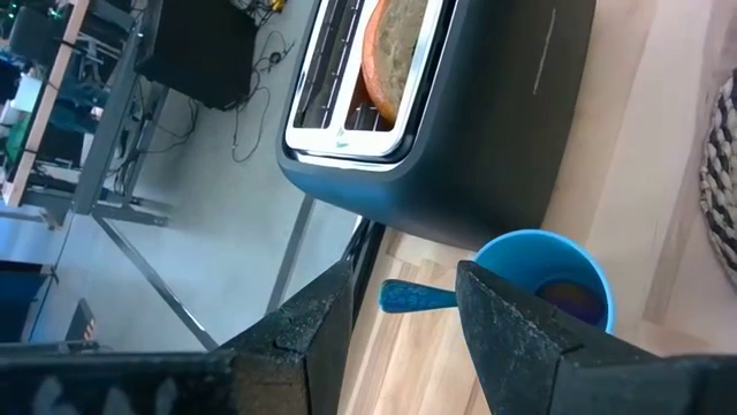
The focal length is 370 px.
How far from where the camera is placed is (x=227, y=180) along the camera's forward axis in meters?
2.289

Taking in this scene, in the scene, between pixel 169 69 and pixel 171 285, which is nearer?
pixel 169 69

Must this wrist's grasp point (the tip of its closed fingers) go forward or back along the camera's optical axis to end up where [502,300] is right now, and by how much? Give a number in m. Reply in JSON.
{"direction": "back", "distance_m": 0.032}

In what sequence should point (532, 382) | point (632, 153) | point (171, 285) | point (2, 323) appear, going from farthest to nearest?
point (2, 323)
point (171, 285)
point (632, 153)
point (532, 382)

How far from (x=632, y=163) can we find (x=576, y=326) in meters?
0.262

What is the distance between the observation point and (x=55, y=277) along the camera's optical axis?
156.98 inches

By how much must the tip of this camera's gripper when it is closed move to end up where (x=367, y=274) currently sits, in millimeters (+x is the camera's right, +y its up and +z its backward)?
(-15, -48, -282)

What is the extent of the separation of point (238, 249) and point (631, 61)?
2.028 m

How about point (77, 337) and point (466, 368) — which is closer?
point (466, 368)

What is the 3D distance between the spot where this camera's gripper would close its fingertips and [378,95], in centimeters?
11.5

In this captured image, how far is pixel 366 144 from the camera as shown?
0.189 meters

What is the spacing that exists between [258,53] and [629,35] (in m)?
2.487

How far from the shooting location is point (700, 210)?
0.241 meters

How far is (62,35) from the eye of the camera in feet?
6.643

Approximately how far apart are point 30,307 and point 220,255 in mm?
3263

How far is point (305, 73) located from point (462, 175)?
0.126 m

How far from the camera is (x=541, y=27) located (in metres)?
0.217

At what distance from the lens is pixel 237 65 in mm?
2349

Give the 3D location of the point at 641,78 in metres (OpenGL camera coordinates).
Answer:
(0.204, 0.100, -0.279)

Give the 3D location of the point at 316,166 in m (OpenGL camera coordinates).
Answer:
(-0.032, 0.026, -0.215)

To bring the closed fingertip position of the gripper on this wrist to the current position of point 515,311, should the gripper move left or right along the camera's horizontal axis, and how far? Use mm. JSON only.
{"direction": "right", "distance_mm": 18}

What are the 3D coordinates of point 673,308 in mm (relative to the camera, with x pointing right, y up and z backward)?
(195, -63, -239)

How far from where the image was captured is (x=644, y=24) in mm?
286

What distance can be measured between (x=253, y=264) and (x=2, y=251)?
3.913 meters

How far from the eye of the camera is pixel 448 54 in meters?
0.175

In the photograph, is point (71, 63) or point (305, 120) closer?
point (305, 120)

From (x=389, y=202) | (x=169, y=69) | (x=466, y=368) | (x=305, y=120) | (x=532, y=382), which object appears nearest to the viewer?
(x=532, y=382)
